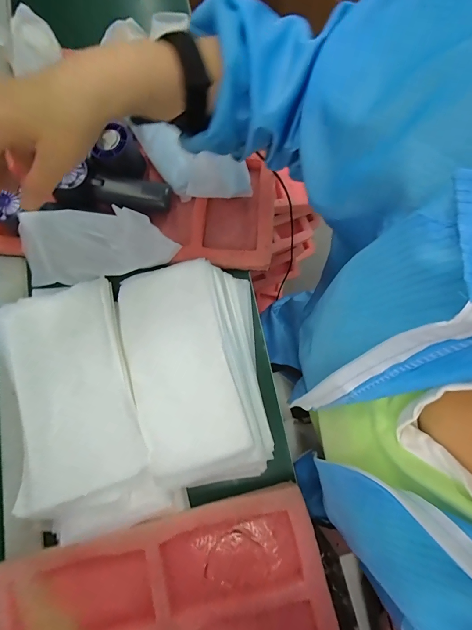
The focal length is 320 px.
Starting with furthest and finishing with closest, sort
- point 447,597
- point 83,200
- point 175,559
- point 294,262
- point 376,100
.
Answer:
point 294,262
point 83,200
point 175,559
point 376,100
point 447,597

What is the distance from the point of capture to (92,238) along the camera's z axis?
388 millimetres

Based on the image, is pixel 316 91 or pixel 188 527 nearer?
pixel 316 91

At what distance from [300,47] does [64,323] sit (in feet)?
1.206

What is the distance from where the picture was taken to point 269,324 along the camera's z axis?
565 millimetres

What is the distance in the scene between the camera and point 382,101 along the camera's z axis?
0.216m

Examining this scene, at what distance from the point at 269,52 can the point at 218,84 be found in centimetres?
4.9

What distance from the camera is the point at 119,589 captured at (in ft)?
1.072

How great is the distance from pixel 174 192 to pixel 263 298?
0.743 m

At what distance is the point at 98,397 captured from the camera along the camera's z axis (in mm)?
359

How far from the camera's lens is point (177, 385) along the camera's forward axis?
384 mm

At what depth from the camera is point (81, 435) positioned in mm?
344

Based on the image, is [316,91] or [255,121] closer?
[316,91]

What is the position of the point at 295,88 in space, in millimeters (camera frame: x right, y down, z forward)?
(49, -188, 265)

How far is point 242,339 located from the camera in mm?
405

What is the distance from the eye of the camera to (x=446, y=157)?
18.7 centimetres

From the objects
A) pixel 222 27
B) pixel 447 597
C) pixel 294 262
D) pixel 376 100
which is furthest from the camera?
pixel 294 262

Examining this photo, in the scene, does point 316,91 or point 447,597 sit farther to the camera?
point 316,91

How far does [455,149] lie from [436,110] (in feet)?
0.092

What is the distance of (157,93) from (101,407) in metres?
0.306

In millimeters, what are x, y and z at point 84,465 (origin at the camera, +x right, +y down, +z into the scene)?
(-161, 159, 339)

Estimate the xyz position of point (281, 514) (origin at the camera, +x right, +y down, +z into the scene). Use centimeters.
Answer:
(5.0, 21.8, 34.9)
